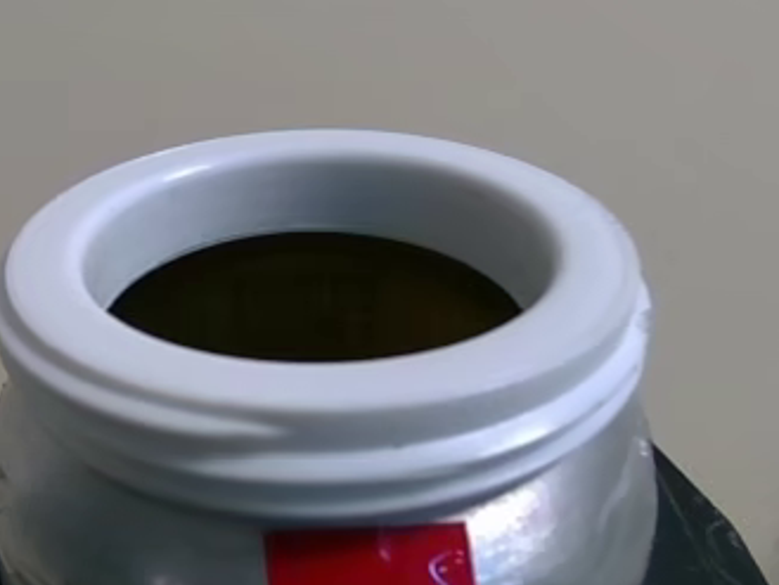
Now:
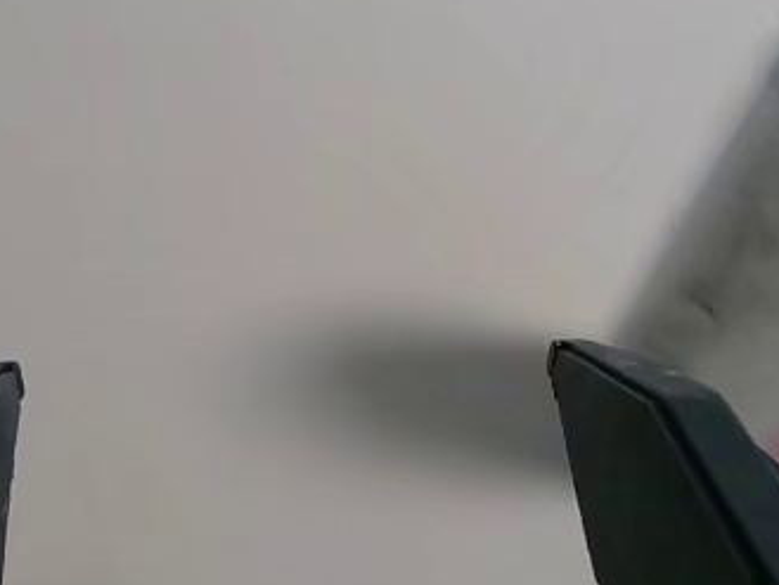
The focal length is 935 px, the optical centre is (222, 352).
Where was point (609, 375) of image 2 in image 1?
on the gripper
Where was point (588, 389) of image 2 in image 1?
on the gripper
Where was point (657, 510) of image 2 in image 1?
on the gripper
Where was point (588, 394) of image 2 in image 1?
on the gripper
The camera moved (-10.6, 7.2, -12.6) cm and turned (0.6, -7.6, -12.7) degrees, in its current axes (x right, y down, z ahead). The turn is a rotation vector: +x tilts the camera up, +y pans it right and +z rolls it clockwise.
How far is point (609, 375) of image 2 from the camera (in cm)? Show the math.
Match in image 1: it moves with the camera, so can't triangulate
Depth by eye ≈ 11.0 cm
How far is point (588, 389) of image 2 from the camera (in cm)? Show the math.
Match in image 1: it moves with the camera, so can't triangulate
Depth by eye ≈ 11.6 cm
